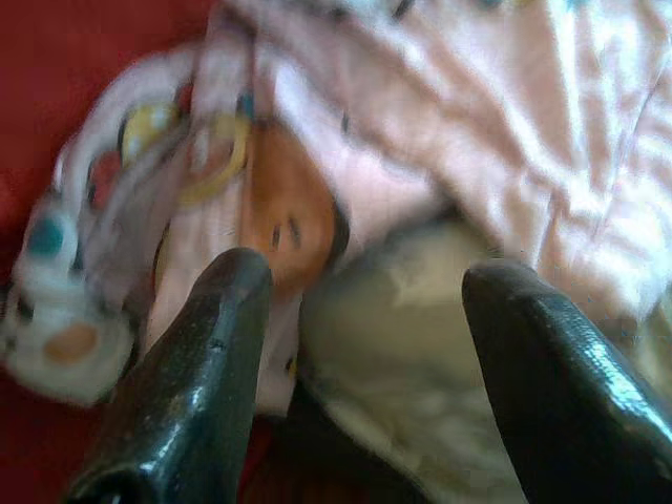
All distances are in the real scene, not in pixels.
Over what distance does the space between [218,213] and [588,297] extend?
0.681ft

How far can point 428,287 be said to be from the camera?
266 mm

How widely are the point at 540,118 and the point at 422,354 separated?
0.591 ft

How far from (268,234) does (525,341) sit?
0.577ft

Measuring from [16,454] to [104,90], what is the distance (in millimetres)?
276

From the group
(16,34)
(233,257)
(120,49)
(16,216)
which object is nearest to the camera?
(233,257)

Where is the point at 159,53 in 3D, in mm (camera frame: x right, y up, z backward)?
(-147, 165, -344)

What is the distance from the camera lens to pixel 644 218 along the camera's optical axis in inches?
10.06

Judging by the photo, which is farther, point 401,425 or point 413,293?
point 401,425

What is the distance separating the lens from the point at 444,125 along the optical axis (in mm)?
275

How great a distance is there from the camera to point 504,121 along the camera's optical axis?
274 mm

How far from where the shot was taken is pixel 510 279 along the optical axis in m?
0.084

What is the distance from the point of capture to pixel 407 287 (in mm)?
269

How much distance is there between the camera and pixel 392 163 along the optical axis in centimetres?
26.0

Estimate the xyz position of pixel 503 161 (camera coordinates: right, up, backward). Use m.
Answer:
(0.103, 0.058, -0.261)

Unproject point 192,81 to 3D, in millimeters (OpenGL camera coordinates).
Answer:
(-108, 129, -312)

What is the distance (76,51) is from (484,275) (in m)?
0.308

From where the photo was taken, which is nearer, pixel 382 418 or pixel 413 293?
pixel 413 293

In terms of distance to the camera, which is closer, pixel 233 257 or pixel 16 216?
pixel 233 257

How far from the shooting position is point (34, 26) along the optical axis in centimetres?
24.1

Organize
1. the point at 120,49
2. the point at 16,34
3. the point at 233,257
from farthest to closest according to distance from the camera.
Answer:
1. the point at 120,49
2. the point at 16,34
3. the point at 233,257

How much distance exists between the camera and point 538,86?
0.305 m

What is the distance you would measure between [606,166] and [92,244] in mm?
340
